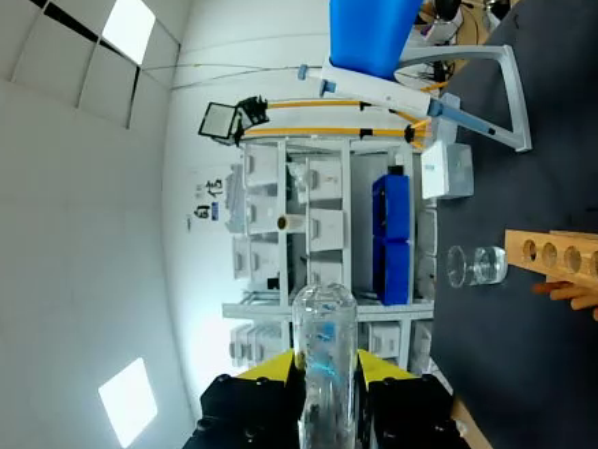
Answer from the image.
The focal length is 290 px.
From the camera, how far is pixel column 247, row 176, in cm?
188.9 centimeters
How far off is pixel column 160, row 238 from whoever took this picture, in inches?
99.6 inches
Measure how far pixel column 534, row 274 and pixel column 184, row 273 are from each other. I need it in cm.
268.6 centimeters
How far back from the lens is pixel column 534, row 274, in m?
0.279 meters
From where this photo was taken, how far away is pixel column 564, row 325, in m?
0.205 meters
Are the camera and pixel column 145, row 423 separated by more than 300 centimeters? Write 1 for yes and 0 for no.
0
